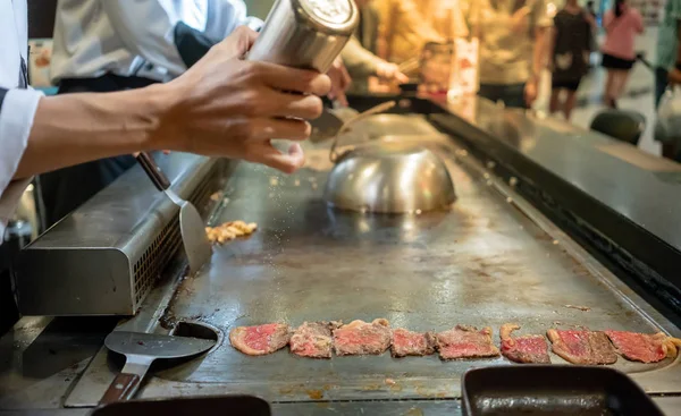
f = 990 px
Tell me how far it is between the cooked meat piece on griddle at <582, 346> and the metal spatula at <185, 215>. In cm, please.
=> Around 60.5 centimetres.
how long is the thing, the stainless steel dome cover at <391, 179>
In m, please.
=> Somewhere around 0.229 metres.
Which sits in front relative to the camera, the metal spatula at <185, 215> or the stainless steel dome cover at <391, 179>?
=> The metal spatula is in front.
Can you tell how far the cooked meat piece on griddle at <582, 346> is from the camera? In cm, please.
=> Roughly 120.9 centimetres from the viewpoint.
